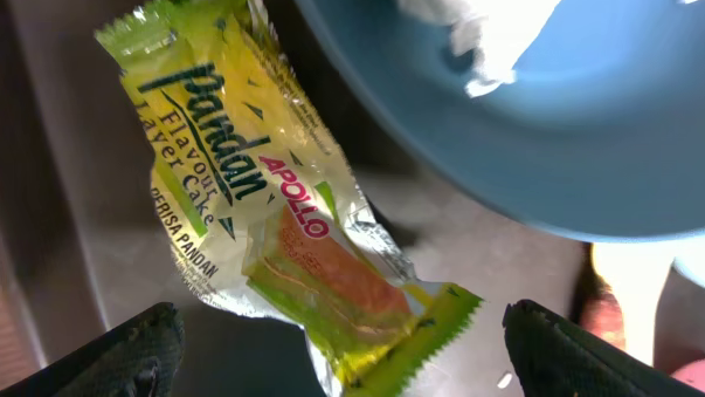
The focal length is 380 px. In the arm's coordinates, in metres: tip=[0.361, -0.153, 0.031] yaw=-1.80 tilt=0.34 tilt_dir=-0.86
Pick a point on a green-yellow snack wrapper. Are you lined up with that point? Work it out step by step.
Green-yellow snack wrapper: pixel (288, 257)
Where the gripper would land: (336, 316)
Gap right in the image ≈ -0.011 m
Gap up in the image ≈ 0.010 m
Image right, in the arm's axes = (cos(yaw), sin(yaw)) = (cos(-1.80), sin(-1.80)) = (-0.227, -0.974)
Image up, in the arm's axes = (-sin(yaw), cos(yaw)) = (0.974, -0.227)
Move = gap right × image right + gap up × image up = -0.011 × (-0.227, -0.974) + 0.010 × (0.974, -0.227) = (0.012, 0.008) m
Goal = tip + move = (0.361, -0.153) + (0.012, 0.008) = (0.373, -0.145) m
Distance to move = √(0.012² + 0.008²) = 0.014 m
Lined up (within 0.02 m)? 0.014 < 0.02, so yes
